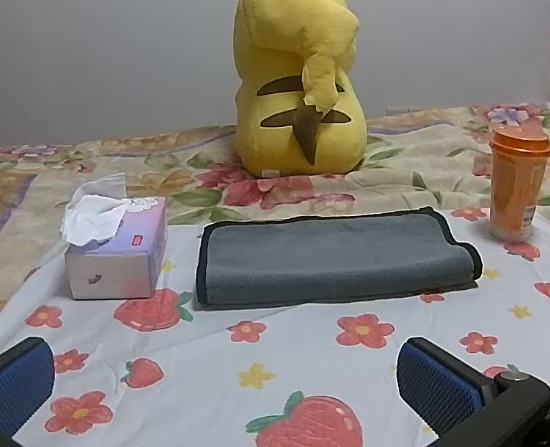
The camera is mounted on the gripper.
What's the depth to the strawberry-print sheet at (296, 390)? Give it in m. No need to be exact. 0.41 m
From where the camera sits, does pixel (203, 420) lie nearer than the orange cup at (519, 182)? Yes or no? yes
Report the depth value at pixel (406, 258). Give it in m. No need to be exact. 0.56 m
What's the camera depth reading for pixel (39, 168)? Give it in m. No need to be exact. 0.96 m
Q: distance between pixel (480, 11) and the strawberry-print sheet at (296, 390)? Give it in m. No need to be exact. 1.88 m
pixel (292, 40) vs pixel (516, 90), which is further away pixel (516, 90)
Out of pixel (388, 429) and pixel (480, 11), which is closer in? pixel (388, 429)
